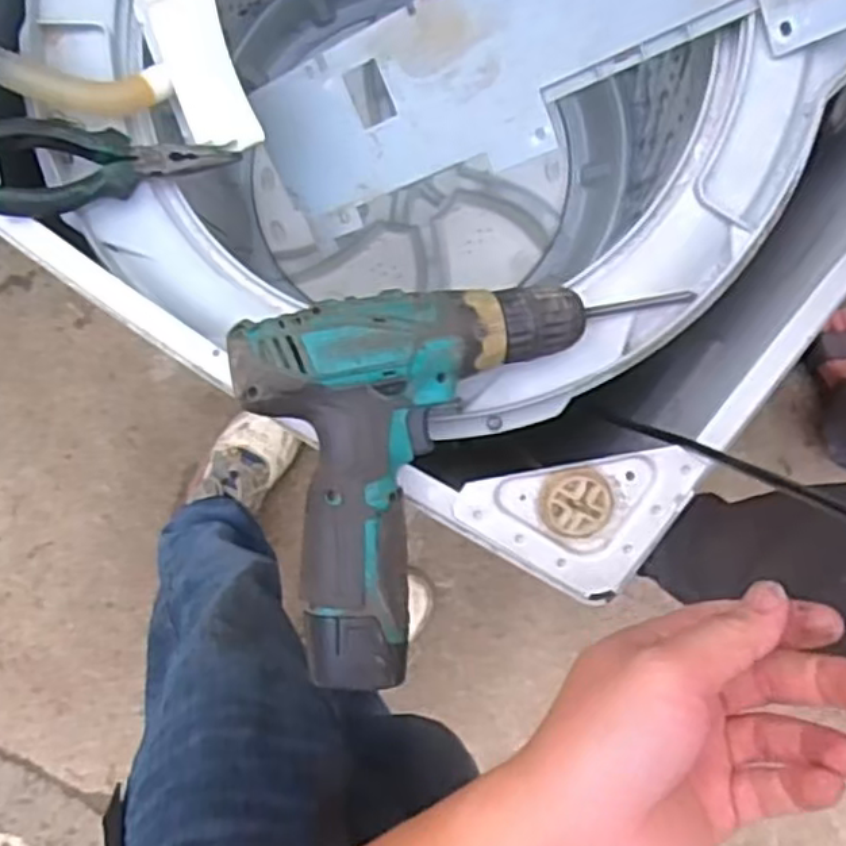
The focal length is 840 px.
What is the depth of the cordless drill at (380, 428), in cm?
44.1
